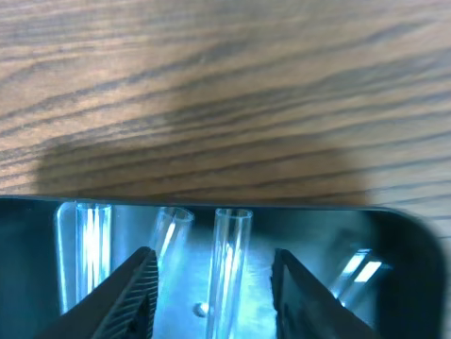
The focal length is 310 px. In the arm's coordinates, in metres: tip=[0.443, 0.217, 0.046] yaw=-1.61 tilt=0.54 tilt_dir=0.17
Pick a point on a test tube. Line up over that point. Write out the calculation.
Test tube: pixel (234, 219)
Going straight down, the gripper lands at: (237, 224)
Offset right in the picture ~ -0.001 m
Offset up in the picture ~ 0.002 m
Picture right, in the arm's axes = (cos(yaw), sin(yaw)) = (cos(-1.61), sin(-1.61)) = (-0.039, -0.999)
Picture up, in the arm's axes = (-sin(yaw), cos(yaw)) = (0.999, -0.039)
Move = offset right * picture right + offset up * picture up = -0.001 * (-0.039, -0.999) + 0.002 * (0.999, -0.039) = (0.002, 0.001) m
Target = tip + move = (0.443, 0.217) + (0.002, 0.001) = (0.445, 0.218) m
Distance to move = sqrt(0.002**2 + 0.001**2) = 0.002 m
Lined up before moving (within 0.02 m)? 0.002 < 0.02, so yes
